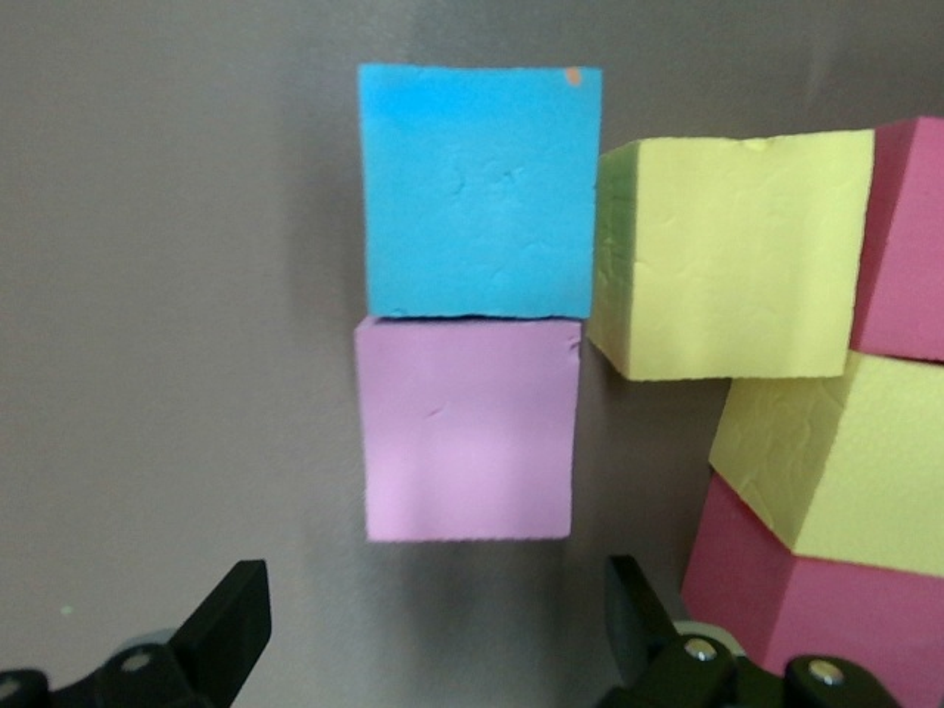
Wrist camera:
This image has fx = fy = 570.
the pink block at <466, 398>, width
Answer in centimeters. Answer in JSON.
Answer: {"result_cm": 5.4}
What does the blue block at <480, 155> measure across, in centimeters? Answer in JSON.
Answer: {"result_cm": 5.5}
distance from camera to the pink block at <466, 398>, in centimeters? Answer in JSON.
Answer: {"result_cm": 14.6}
